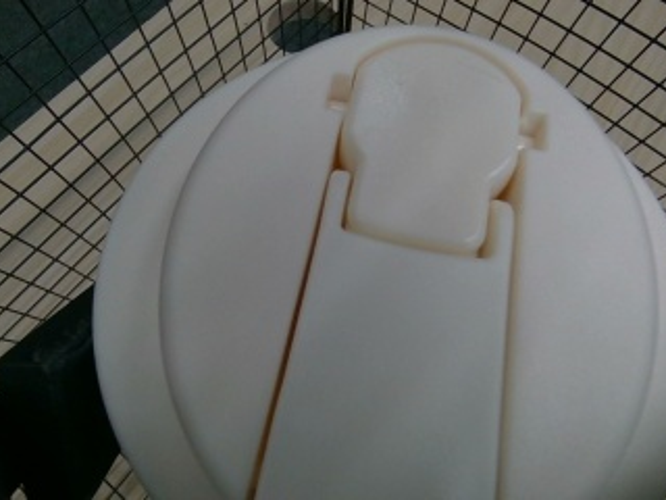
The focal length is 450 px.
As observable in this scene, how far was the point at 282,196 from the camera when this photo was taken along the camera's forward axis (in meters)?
0.067

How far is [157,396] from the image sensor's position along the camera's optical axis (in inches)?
2.42

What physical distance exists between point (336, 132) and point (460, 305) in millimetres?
33

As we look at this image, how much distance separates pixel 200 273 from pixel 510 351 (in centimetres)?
4.2

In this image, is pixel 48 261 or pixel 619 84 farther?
pixel 619 84

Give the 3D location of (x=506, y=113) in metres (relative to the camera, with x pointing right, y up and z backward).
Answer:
(0.027, 0.022, -0.071)

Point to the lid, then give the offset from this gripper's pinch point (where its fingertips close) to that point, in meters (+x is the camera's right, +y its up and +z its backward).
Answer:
[402, 282], offset (0.000, 0.003, 0.053)

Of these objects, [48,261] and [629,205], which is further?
[48,261]

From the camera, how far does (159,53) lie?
299 millimetres

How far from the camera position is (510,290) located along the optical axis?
0.199 ft

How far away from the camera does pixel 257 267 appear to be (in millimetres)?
62

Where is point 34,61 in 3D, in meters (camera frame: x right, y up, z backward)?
(-0.703, 0.444, -1.056)

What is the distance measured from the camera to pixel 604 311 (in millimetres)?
60

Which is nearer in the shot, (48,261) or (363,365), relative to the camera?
(363,365)

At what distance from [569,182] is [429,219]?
23 millimetres

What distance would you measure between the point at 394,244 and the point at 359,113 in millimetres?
23

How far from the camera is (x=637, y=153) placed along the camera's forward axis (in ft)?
0.936

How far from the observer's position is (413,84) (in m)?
0.073
